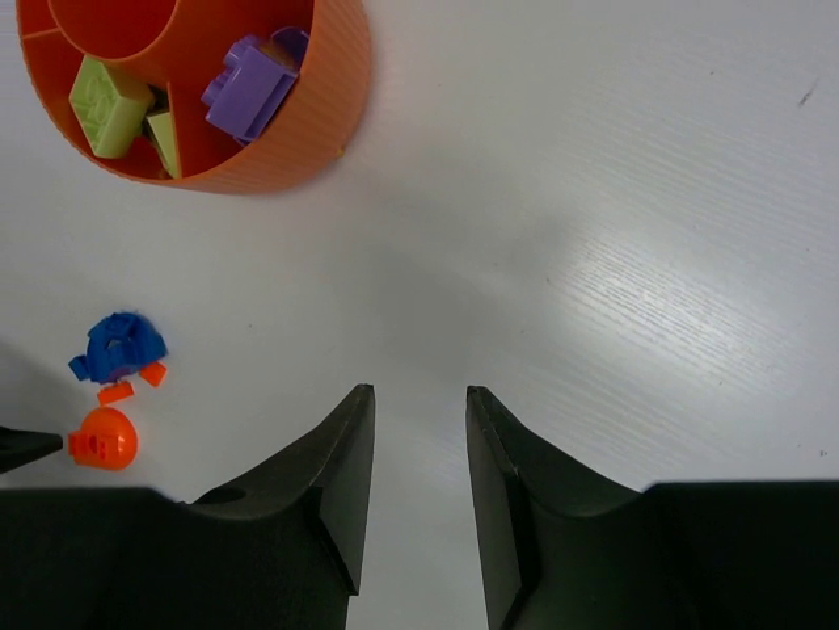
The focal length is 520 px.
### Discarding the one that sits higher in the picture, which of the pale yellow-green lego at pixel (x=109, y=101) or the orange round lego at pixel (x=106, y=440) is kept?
the orange round lego

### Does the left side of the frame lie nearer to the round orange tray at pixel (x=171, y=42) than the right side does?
yes

